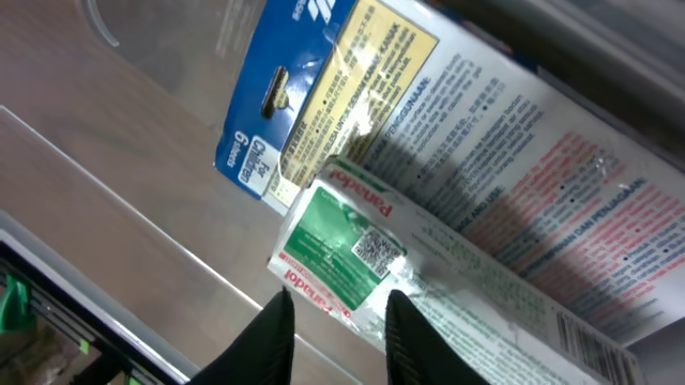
> At what distance from the camera does the green Panadol packet at [337, 251] appear? No need to be exact.
Approx. 4 in
> What's the camera's distance to the large printed white box at [535, 214]? No need to be exact.
Approx. 4 in
> From where the camera sits, does the spot at pixel [482, 21] lie nearer than the spot at pixel [659, 225]? Return a boolean.
False
> Does the camera see the spot at pixel [35, 92] from a shorter distance than the spot at pixel [596, 337]? Return a boolean.
False
> What distance is the spot at pixel [666, 44] from the camera at? No need to be exact.
Approx. 4 in
> Depth estimate for the spot at pixel [257, 51], please. No need to be exact.
Approx. 5 in
> Compute the depth of the spot at pixel [208, 208] in camera coordinates. No need to be exact.
Approx. 9 in
